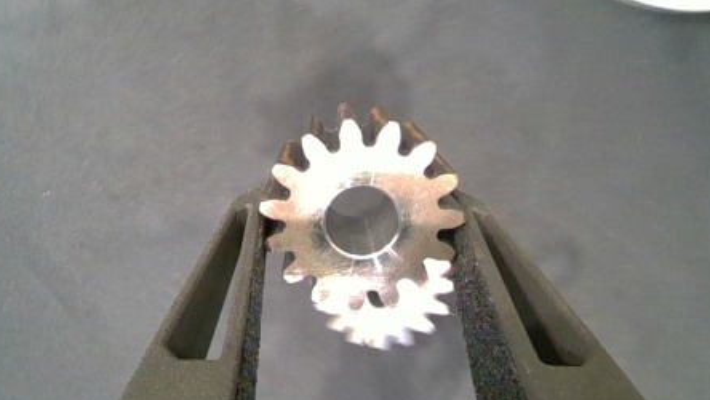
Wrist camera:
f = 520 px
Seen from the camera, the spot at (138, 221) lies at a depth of 21.8cm.
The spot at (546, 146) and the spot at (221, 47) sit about 14.0cm from each other.
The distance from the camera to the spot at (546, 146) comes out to 22.5cm.
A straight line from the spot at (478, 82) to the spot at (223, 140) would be 10.7cm long.
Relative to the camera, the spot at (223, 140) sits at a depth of 21.4cm.
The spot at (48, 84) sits 20.4cm from the camera.
